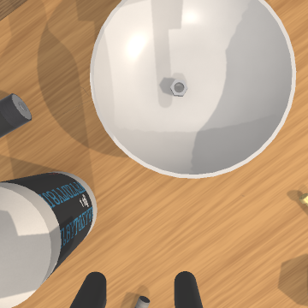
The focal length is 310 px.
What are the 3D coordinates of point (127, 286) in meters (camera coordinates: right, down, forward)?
(-0.024, 0.117, 0.274)

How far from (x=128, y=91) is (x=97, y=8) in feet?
0.26

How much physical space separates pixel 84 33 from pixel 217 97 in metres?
0.13

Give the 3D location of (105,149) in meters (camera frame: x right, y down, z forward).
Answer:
(-0.042, -0.004, 0.273)

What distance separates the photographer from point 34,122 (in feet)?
0.90

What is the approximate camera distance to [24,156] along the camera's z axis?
27.6 cm

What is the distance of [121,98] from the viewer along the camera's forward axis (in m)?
0.26

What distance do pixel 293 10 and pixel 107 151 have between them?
0.20 m

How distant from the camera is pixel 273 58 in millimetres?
243

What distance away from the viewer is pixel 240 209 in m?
0.27

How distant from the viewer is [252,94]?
0.26m

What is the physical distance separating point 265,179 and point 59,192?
0.17 meters

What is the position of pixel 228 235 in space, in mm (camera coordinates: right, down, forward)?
(66, 72, 269)

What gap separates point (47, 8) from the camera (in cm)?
27.3

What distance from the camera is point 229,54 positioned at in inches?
10.34

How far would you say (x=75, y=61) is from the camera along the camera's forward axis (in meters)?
0.27
